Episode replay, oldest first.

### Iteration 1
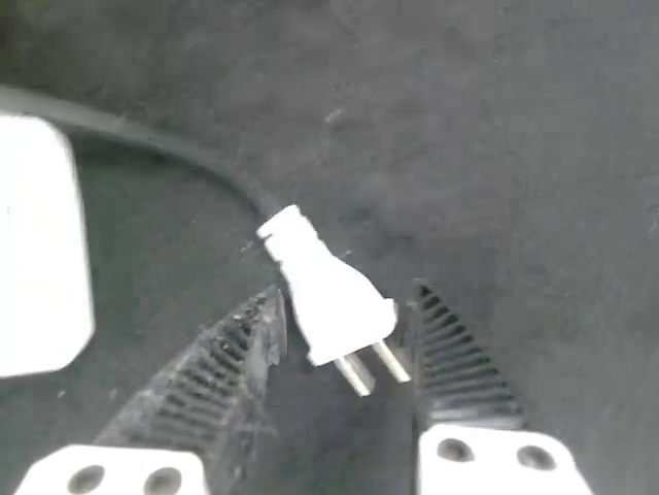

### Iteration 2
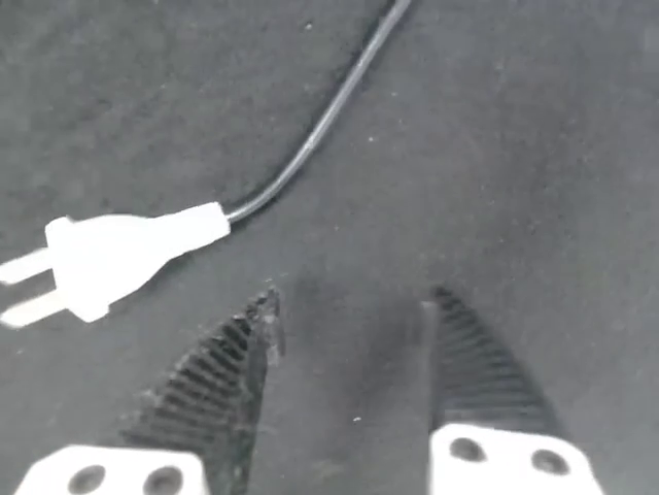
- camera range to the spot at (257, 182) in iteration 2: 121 mm
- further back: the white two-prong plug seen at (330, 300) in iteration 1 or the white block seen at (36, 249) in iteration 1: The white two-prong plug
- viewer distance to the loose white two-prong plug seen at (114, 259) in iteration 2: 120 mm
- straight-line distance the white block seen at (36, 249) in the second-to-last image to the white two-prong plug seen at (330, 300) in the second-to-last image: 67 mm
